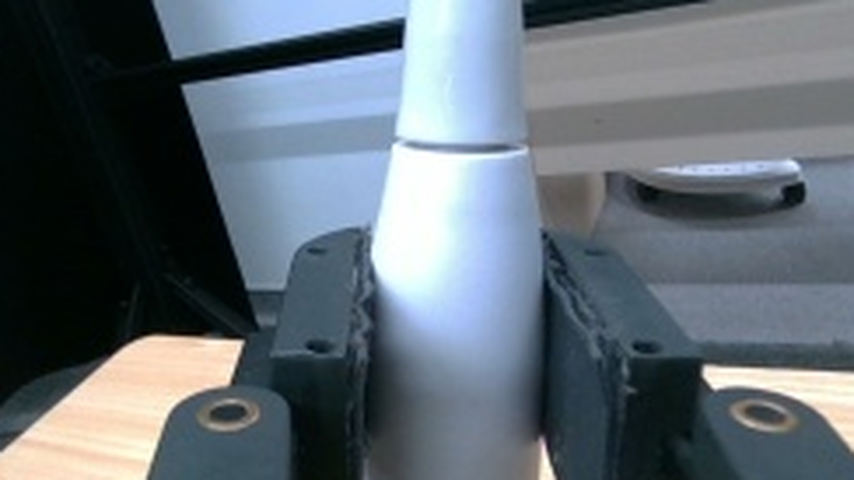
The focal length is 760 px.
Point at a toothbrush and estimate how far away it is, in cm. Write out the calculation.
Location: (449, 352)
Edges: (372, 243), (540, 248)
Size in the image = sqrt((540 - 372)**2 + (248 - 243)**2) = 168 px
Actual size ~ 2.1 cm
Depth = focal length * actual size / size in the image = 760 * 2.1 / 168 = 9.5 cm
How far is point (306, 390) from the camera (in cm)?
7.5
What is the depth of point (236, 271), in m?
1.597
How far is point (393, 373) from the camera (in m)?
0.095
